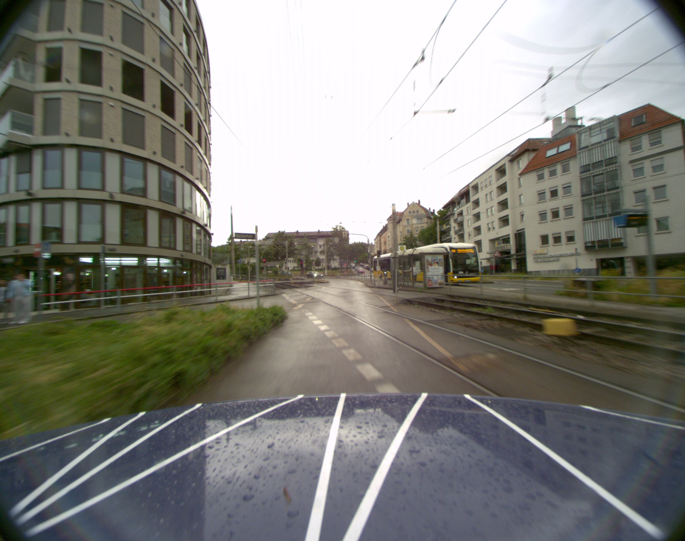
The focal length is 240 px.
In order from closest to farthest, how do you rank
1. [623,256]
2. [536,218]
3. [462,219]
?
[623,256]
[536,218]
[462,219]

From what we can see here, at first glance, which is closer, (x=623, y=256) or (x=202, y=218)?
(x=202, y=218)

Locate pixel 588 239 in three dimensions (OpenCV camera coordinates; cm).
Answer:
(2805, -380, 2756)

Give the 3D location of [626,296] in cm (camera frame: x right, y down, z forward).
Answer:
(996, 81, 849)

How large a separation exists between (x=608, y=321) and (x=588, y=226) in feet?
99.9

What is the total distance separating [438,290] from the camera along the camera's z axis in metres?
15.2

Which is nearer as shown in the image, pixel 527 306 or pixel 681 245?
pixel 527 306

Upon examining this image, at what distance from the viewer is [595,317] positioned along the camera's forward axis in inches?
275

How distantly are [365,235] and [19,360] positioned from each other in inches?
1053

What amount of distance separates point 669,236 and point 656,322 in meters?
30.1

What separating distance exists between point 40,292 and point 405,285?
1813 cm

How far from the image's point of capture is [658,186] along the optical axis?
24173 mm

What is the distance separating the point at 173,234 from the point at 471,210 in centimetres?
5373

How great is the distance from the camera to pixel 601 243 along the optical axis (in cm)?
2727

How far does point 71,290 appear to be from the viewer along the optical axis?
489 inches

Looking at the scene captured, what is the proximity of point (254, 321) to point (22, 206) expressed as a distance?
1661cm

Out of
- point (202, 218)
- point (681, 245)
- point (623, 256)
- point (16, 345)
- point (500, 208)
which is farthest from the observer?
point (500, 208)

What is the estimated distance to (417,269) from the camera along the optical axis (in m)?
18.0

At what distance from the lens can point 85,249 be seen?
12464 mm

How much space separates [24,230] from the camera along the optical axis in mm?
12949

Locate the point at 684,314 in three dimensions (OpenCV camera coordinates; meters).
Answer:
(10.08, 1.21, 7.12)

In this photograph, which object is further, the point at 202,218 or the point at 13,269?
the point at 202,218

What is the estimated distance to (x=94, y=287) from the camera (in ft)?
51.6
